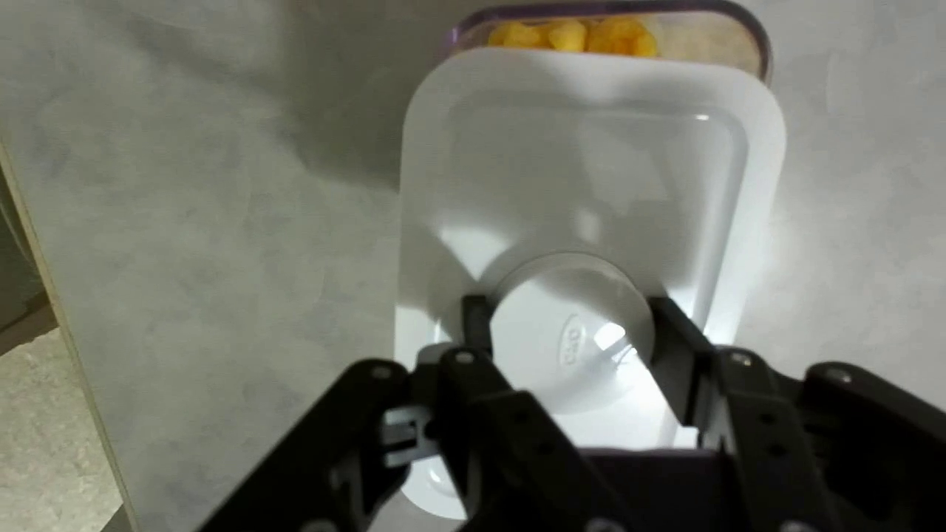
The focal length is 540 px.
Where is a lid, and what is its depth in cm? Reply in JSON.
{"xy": [593, 161], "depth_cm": 16.7}
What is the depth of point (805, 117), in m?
0.30
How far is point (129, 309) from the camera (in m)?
0.41
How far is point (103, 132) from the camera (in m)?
0.35
